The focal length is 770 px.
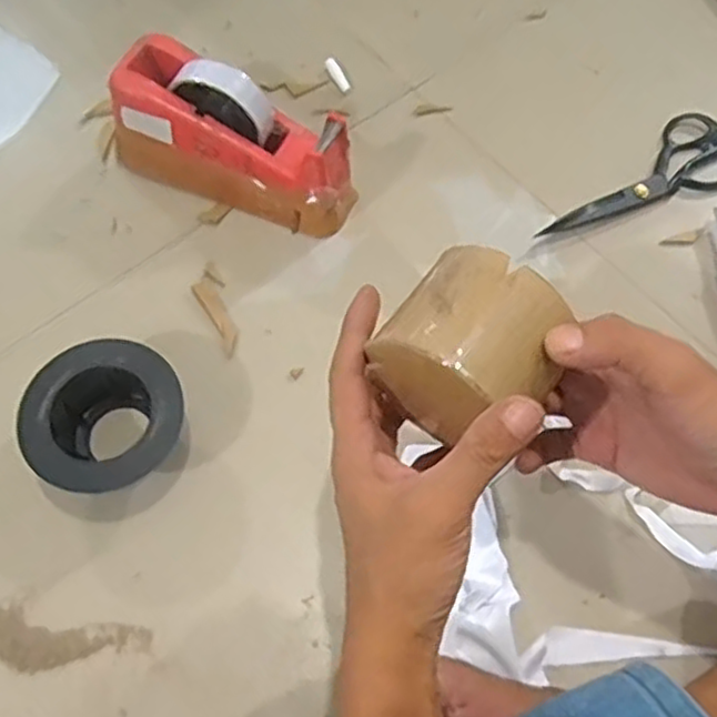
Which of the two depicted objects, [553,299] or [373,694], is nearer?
[373,694]

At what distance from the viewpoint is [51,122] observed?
2.299ft

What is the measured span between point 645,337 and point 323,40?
52.9cm

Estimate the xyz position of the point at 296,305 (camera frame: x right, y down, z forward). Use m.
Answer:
(-0.050, -0.042, 0.617)

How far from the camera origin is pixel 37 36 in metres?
0.744

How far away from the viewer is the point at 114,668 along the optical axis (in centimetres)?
50.2

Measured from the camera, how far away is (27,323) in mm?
615

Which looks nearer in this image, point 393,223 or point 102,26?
point 393,223

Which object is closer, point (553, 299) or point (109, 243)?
point (553, 299)

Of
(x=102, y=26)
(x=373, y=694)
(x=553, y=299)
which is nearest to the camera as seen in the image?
(x=373, y=694)

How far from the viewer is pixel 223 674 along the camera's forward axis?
0.501 m

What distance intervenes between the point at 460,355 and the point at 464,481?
0.178 feet

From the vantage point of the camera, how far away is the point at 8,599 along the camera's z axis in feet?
1.708

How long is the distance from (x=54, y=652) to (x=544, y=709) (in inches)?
12.36

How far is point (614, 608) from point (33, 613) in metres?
0.392

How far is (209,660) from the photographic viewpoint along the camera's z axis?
1.654 ft

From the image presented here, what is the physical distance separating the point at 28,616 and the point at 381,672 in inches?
12.01

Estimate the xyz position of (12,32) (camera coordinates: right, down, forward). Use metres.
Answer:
(-0.334, -0.315, 0.739)

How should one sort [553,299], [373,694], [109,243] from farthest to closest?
[109,243] > [553,299] > [373,694]

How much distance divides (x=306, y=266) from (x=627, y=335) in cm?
33.7

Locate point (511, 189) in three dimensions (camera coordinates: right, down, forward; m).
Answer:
(0.131, -0.145, 0.655)

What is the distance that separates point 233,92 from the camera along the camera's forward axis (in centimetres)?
57.2

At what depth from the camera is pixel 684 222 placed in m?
0.641
